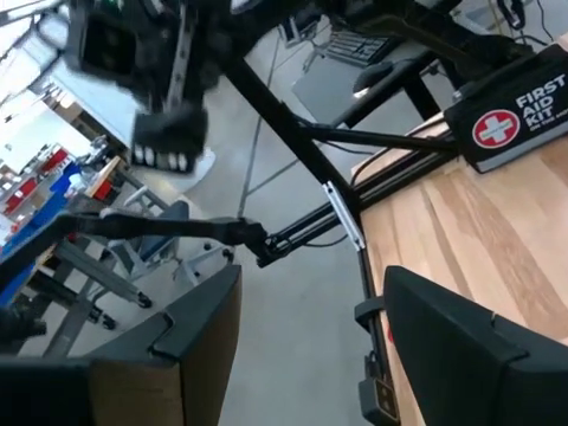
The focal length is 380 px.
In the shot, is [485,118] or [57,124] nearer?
[485,118]

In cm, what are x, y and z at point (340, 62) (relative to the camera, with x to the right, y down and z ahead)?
(20.6, -55.6, 141.3)

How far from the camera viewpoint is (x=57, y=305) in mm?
3586

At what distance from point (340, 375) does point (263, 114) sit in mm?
1474

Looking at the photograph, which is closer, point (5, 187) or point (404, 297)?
point (404, 297)

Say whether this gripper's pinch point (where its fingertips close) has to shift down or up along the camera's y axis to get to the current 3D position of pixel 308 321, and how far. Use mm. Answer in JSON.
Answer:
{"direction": "down", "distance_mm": 602}

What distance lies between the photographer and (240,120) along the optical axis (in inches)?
212.85

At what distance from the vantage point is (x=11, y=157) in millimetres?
5030

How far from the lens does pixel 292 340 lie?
2.171m

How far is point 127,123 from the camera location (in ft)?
15.075

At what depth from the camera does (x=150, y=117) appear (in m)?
0.309

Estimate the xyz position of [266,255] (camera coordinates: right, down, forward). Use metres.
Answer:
(-0.043, 0.105, 0.956)

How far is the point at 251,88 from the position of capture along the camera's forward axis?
690 millimetres

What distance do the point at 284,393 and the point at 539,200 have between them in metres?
1.717

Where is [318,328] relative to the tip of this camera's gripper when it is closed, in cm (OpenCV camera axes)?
(18.2, 61.5, 199.2)

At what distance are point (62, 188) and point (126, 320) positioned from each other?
4.503 feet

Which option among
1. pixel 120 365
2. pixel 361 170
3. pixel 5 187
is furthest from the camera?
pixel 5 187

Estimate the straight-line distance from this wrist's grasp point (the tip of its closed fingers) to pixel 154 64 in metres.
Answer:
0.283

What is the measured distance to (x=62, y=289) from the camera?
11.410 ft

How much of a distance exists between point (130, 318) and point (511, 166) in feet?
11.984

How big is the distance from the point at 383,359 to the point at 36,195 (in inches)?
230.75

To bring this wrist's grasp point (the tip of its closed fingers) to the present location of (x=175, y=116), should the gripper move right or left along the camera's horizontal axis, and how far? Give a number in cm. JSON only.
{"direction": "left", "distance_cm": 9.6}

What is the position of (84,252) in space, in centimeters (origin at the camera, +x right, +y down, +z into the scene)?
(-181.2, 36.0, 342.4)

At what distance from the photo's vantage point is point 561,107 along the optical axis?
22.99 inches

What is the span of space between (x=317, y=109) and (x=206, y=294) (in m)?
1.253

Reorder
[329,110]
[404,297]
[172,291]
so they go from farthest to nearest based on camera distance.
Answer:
[172,291] > [329,110] > [404,297]

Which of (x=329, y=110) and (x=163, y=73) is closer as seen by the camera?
(x=163, y=73)
